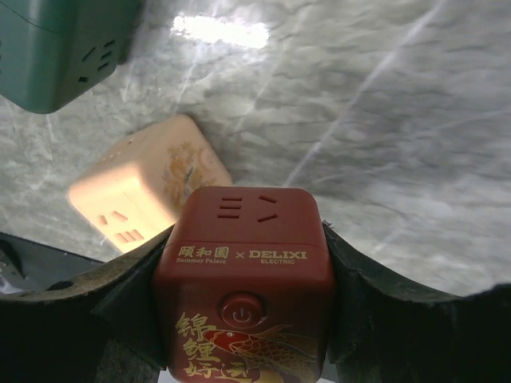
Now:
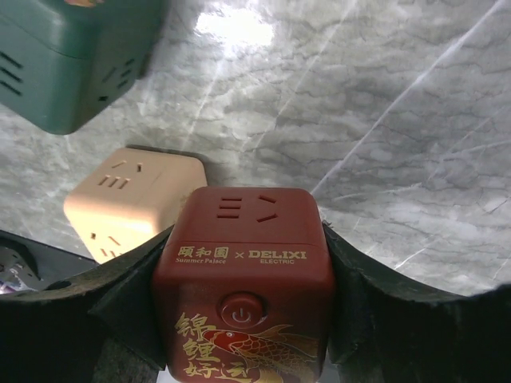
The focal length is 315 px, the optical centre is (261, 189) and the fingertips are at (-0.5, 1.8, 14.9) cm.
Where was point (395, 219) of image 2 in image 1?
[373, 200]
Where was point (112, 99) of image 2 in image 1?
[94, 82]
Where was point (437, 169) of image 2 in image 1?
[409, 148]
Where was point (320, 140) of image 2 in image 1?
[298, 121]
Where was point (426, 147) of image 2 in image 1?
[399, 126]
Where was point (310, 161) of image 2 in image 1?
[289, 143]
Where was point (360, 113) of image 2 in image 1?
[334, 94]
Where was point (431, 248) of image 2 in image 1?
[408, 228]
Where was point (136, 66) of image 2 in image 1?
[116, 50]
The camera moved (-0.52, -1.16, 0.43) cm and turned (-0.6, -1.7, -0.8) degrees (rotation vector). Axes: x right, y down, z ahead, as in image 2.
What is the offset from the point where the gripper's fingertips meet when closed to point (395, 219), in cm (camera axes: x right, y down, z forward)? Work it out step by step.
In image 1: (373, 200)
Lens distortion: small
Corrected for the turn = (373, 200) rotated by (0.6, 1.7, 0.8) degrees = (383, 198)
Parallax in y = 198 - 219 = -21 px
Pixels from centre = 198 - 189 = 9 px
Depth = (focal length * move down - pixels from centre * move ahead) / parallax = (315 * (-1.16) - 9 * 0.43) / (-21) = (-365.4 - 3.87) / (-21) = -369.27 / (-21) = 17.6 cm
Right of the camera = (x - centre x) * depth / focal length = (395 - 261) * 17.6 / 315 = 7.5 cm
Down from the camera = (y - centre y) * depth / focal length = (219 - 189) * 17.6 / 315 = 1.7 cm
Offset = (right, down, depth) - fingertips = (7.5, 1.7, 17.6) - (-0.5, 1.8, 14.9) = (8.0, -0.1, 2.7) cm
Between the fingers? no
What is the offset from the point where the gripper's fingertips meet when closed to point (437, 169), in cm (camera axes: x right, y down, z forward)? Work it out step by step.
In image 1: (409, 148)
Lens distortion: small
Corrected for the turn = (409, 148) rotated by (0.6, 1.7, 0.8) degrees = (421, 146)
Parallax in y = 146 - 169 = -23 px
Pixels from centre = 146 - 189 = -43 px
Depth = (focal length * move down - pixels from centre * move ahead) / parallax = (315 * (-1.16) - (-43) * 0.43) / (-23) = (-365.4 - (-18.49)) / (-23) = -346.91 / (-23) = 15.1 cm
Right of the camera = (x - centre x) * depth / focal length = (437 - 261) * 15.1 / 315 = 8.4 cm
Down from the camera = (y - centre y) * depth / focal length = (169 - 189) * 15.1 / 315 = -1.0 cm
Offset = (right, down, depth) - fingertips = (8.4, -1.0, 15.1) - (-0.5, 1.8, 14.9) = (8.9, -2.8, 0.2) cm
Between the fingers? no
